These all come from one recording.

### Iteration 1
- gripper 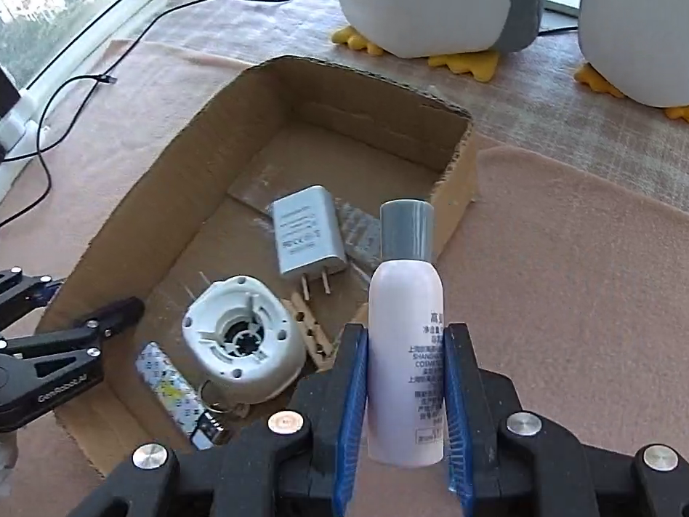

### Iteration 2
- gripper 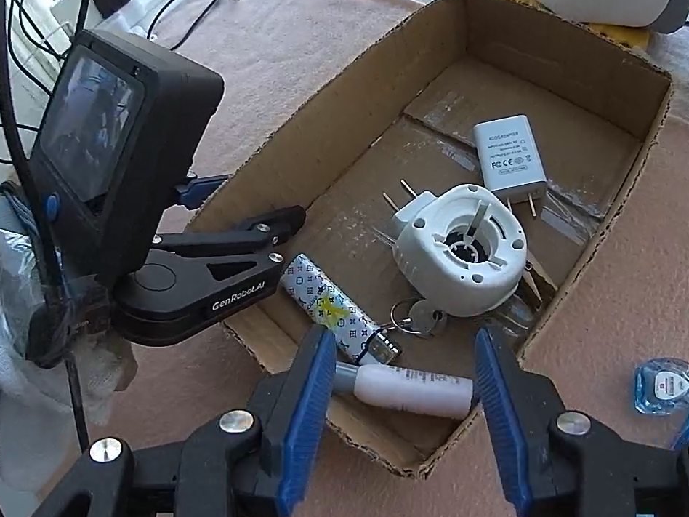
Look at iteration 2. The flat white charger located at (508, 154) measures 35mm across.
